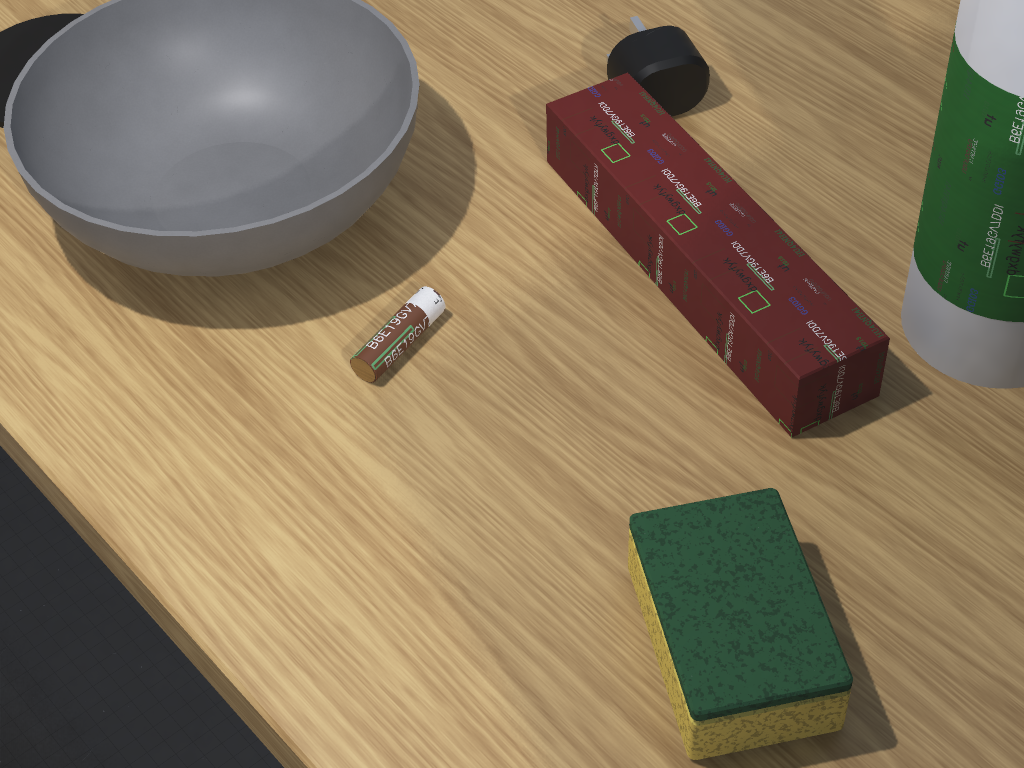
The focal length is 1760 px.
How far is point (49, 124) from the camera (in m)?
0.81
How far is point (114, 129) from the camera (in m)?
0.84
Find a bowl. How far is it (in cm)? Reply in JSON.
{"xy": [213, 128], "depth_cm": 85.6}
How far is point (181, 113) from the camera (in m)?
0.85
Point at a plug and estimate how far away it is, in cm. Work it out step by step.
Location: (662, 65)
Opposite edges: (621, 40), (706, 90)
Span in the image = √((706 - 621)² + (90 - 40)²) = 99 px
Actual span ≈ 4.8 cm
Distance = focal length × actual span / span in the image = 1760 × 4.8 / 99 = 85.3 cm
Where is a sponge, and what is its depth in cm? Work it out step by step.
Location: (737, 624)
Opposite edges: (702, 501), (778, 742)
Span in the image = √((778 - 702)² + (742 - 501)²) = 253 px
Actual span ≈ 9.3 cm
Distance = focal length × actual span / span in the image = 1760 × 9.3 / 253 = 64.7 cm
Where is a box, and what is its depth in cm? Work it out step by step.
Location: (716, 255)
Opposite edges: (664, 292), (760, 208)
Span in the image = √((760 - 664)² + (292 - 208)²) = 128 px
Actual span ≈ 5.5 cm
Distance = focal length × actual span / span in the image = 1760 × 5.5 / 128 = 75.6 cm
